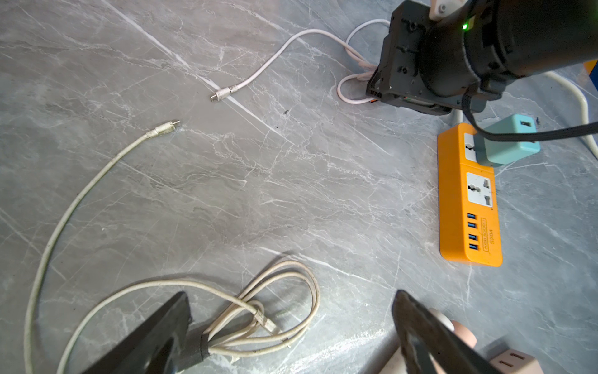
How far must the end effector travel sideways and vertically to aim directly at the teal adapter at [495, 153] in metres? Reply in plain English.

Move the gripper 0.228 m to the right and 0.010 m up.

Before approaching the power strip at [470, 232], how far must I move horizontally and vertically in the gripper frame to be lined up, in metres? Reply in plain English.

To line the gripper up with the power strip at [470, 232] in its own frame, it should move 0.195 m to the right and 0.061 m down.

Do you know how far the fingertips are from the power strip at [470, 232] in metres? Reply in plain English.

The fingertips are 0.236 m from the power strip at [470, 232].

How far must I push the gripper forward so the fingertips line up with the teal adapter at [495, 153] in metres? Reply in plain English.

About 0.161 m.

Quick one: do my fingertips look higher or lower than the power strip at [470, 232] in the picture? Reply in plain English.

The fingertips are lower in the picture.

